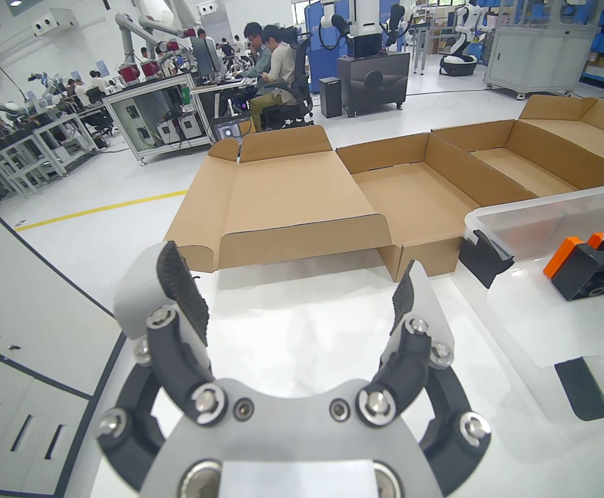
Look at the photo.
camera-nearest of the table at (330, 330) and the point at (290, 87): the table at (330, 330)
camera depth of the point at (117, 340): 1139 millimetres
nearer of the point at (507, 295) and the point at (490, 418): the point at (490, 418)
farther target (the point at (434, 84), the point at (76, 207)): the point at (434, 84)
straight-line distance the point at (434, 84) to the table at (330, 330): 5201 millimetres
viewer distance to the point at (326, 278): 325 millimetres
